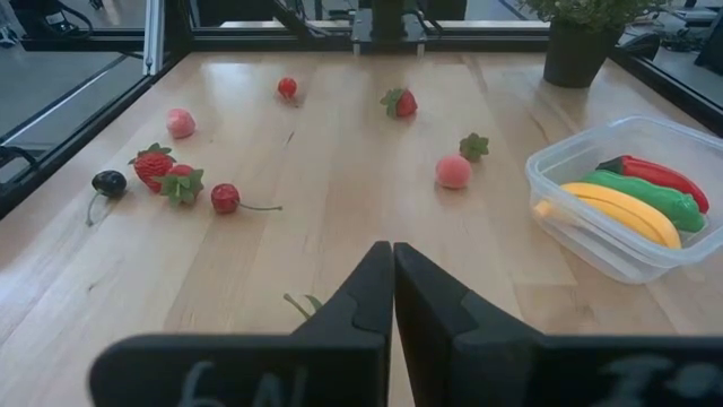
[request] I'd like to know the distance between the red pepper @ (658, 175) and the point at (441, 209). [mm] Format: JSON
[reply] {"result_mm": 186}
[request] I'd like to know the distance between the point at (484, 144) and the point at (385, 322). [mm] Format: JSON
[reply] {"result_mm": 337}
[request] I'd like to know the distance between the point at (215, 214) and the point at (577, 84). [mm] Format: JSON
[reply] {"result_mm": 502}
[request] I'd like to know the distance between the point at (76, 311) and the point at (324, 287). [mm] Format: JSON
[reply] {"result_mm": 169}
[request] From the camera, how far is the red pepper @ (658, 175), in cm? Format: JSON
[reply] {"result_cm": 30.7}
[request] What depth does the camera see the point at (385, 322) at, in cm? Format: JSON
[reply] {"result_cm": 6.1}
